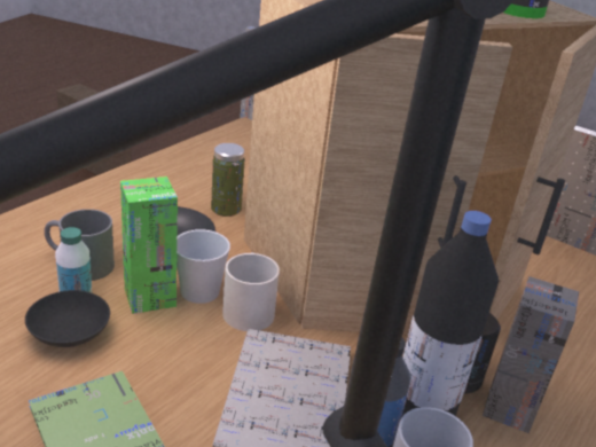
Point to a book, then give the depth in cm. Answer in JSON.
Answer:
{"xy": [101, 441], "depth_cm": 84.1}

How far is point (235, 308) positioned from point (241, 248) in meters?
0.231

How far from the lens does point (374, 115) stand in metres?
0.902

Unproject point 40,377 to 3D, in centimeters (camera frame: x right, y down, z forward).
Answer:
(-35.6, 21.3, 93.6)

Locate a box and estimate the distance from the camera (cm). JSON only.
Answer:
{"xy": [531, 353], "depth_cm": 89.2}

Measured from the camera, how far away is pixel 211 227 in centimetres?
126.2

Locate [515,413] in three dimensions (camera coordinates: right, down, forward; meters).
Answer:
(0.293, 0.257, 0.943)

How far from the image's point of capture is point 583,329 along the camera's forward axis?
3.821 ft

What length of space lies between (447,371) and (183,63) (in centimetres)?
58.1

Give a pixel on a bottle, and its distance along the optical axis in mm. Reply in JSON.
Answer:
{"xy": [73, 261], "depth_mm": 1036}

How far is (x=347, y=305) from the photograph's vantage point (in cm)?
106.3

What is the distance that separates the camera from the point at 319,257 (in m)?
1.014

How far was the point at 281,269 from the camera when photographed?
1135 millimetres

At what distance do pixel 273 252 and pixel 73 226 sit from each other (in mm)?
342

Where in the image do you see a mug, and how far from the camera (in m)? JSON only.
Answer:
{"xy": [432, 444], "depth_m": 0.887}

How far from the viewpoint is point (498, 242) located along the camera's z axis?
1285 millimetres

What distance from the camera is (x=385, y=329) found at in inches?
25.32

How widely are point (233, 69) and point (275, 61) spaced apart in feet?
0.095

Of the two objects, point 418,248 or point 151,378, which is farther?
point 151,378
